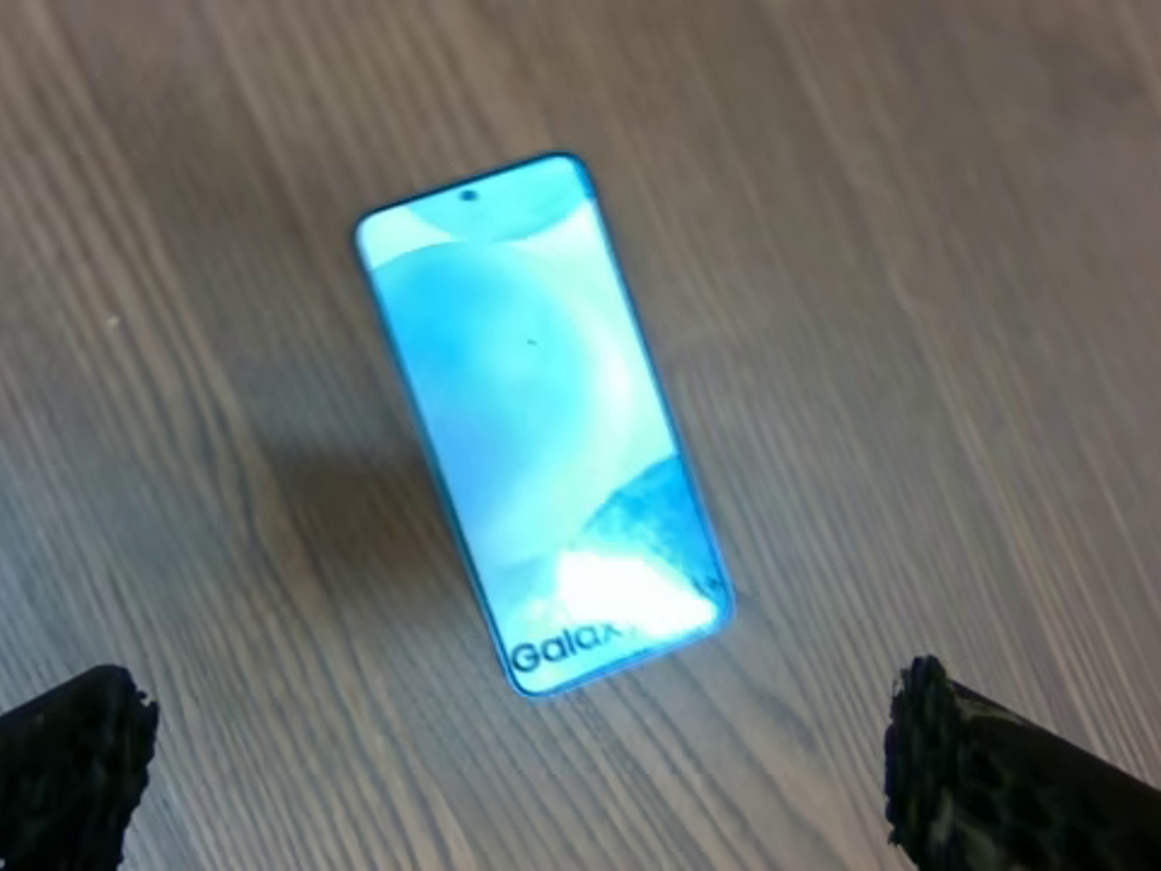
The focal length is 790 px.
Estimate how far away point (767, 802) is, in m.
0.267
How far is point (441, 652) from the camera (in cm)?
25.1
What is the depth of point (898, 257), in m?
0.275
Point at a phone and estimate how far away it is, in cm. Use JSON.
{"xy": [487, 255], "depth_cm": 24.7}
